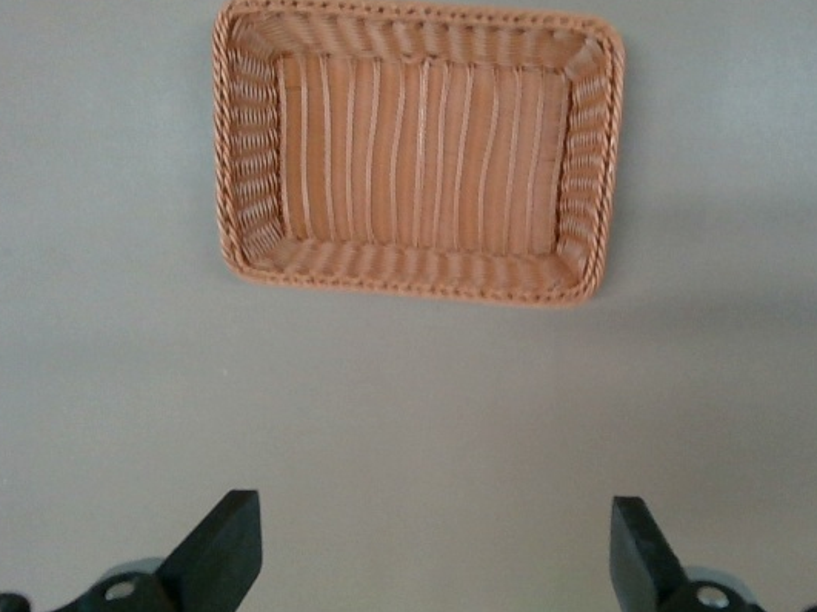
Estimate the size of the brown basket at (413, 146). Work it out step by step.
Actual size ≈ 34.3 cm
Opposite edges: (216, 135), (613, 163)
Size in the image = sqrt((613 - 216)^2 + (163 - 135)^2) = 398 px
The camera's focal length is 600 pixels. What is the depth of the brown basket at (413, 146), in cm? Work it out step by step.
Distance = focal length * actual size / size in the image = 600 * 34.3 / 398 = 51.7 cm
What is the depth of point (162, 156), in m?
0.575
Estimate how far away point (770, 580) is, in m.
0.654
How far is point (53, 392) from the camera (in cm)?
63.2
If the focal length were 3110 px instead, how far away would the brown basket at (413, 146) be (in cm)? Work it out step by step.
Distance = focal length * actual size / size in the image = 3110 * 34.3 / 398 = 268.0 cm
